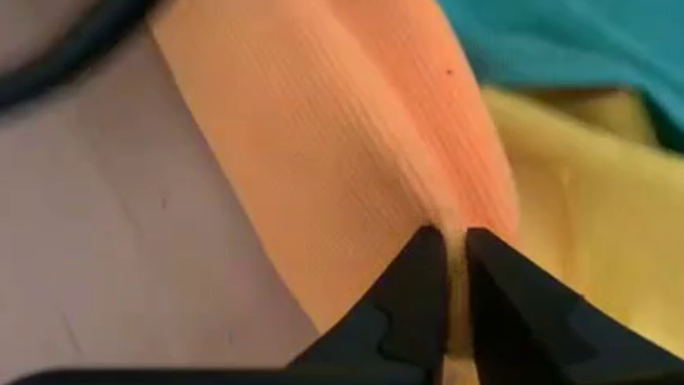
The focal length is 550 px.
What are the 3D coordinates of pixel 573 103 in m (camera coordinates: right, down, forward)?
(0.088, -0.034, 0.196)

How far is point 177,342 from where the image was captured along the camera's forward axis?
0.580 ft

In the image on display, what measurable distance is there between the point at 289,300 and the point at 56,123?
3.66 inches

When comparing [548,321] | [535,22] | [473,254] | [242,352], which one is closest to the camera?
[548,321]

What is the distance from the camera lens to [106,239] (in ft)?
0.591

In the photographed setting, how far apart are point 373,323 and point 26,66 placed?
0.169 metres

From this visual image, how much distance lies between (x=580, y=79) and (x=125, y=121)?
0.529 ft

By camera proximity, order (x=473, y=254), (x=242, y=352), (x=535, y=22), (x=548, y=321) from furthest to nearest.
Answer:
(x=535, y=22) → (x=242, y=352) → (x=473, y=254) → (x=548, y=321)

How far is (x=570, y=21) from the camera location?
0.216 metres

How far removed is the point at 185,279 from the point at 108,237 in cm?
2.7

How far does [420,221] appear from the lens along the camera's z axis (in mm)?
110

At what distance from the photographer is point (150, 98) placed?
19.1 centimetres

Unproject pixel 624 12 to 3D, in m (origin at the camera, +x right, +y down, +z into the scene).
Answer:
(0.126, -0.080, 0.226)

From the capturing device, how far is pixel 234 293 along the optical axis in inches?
7.16

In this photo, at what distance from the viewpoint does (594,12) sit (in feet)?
0.727

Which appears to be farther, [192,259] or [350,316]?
[192,259]

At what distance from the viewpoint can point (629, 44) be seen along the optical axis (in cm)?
21.7

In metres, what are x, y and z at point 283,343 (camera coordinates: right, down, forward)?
(-0.018, 0.048, 0.181)

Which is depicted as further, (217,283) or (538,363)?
(217,283)

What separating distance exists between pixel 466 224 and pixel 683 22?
0.198 m

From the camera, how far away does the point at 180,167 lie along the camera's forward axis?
0.615 ft

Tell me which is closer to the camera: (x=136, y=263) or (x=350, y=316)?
(x=350, y=316)

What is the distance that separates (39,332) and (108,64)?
0.085 meters
